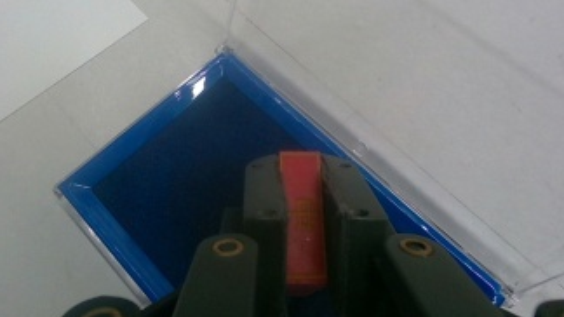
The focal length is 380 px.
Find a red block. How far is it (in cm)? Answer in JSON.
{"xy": [300, 220], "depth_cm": 9.3}
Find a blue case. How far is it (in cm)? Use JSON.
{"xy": [159, 168], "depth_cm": 13.7}
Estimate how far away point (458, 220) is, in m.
0.145
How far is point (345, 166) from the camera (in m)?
0.102
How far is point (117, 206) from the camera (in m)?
0.132
